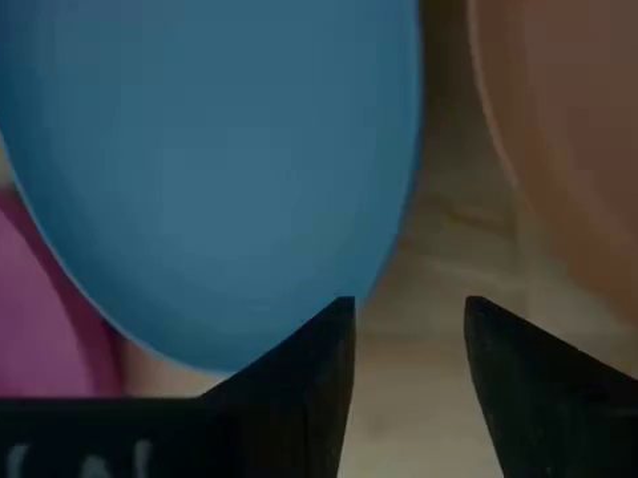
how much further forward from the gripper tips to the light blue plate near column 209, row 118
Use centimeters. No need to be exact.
8 cm
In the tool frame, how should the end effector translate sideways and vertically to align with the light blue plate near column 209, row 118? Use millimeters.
left by 77 mm; up by 44 mm
